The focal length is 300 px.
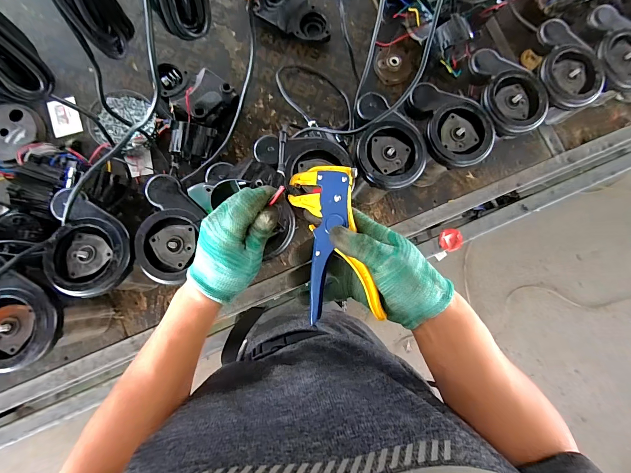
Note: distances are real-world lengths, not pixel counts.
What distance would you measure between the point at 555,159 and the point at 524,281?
0.984 meters

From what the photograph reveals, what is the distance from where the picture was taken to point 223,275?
1.069 feet

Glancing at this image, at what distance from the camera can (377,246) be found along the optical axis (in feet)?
0.947

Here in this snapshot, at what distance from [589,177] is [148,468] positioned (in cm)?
96.2

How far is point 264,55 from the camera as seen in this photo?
0.703 metres

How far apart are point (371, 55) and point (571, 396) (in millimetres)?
1807

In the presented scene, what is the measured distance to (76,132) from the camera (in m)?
0.657

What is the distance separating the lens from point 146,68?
2.202 ft

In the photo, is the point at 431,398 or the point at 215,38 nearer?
the point at 431,398

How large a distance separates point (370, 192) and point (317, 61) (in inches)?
13.27

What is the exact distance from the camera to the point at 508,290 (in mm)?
1484

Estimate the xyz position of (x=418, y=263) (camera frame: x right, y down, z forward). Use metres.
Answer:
(0.097, 0.026, 0.288)

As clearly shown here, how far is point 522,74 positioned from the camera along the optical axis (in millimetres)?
528

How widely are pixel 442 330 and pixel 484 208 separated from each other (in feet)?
2.502

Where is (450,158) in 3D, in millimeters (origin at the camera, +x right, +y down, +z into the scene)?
(229, -132, 518)

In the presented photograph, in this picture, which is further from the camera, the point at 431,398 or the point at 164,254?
the point at 164,254

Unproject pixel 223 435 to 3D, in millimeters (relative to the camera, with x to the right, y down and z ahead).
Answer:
(-77, 165, 252)

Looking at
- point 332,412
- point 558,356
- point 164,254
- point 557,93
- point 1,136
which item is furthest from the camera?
point 558,356

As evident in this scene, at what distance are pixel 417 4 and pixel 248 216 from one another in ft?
2.259

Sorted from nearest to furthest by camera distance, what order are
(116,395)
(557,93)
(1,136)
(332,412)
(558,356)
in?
(332,412)
(116,395)
(557,93)
(1,136)
(558,356)

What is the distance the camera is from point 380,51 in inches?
28.06

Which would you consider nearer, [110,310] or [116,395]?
[116,395]

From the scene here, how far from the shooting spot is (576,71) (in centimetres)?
53.5
